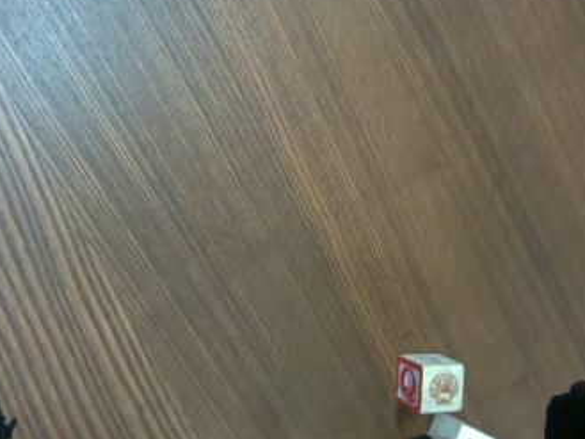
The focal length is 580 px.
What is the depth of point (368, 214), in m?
0.370
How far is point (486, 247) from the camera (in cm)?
40.2
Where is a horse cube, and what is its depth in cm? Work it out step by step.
Position in the image: (432, 375)
Endpoints: (399, 383), (463, 383)
Size in the image = 463 - 399 = 64 px
Physical size ≈ 3.9 cm
Distance = focal length · physical size / size in the image = 580 · 3.9 / 64 = 35.3 cm
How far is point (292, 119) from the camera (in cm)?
35.3
